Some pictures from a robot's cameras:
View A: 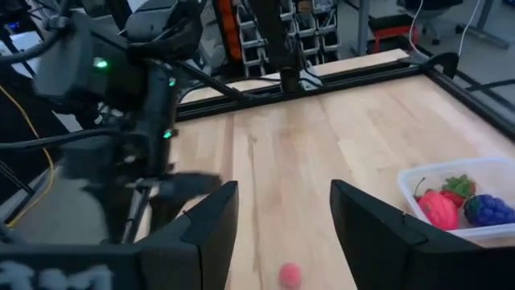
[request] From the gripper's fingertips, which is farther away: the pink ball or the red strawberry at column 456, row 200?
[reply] The red strawberry
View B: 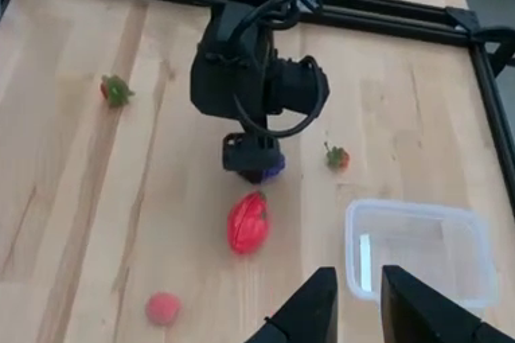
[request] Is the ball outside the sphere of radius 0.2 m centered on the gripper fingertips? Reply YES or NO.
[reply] YES
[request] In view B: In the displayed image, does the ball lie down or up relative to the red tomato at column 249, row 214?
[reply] Down
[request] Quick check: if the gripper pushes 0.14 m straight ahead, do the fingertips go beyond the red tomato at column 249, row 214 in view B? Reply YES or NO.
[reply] NO
